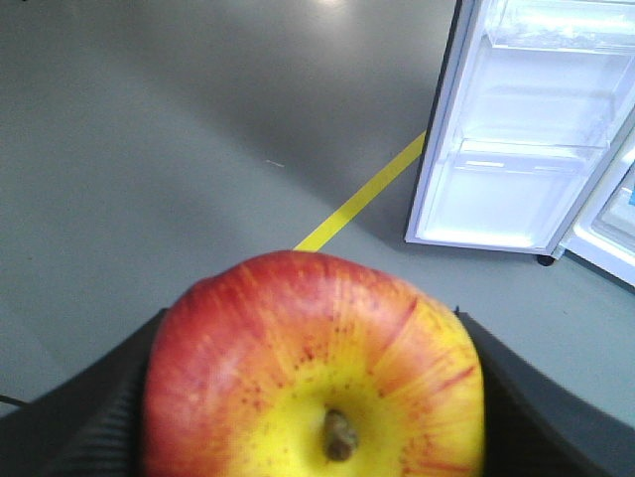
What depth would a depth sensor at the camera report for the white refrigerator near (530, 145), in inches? Seen from the camera, the white refrigerator near (530, 145) lies at a depth of 40.5in.
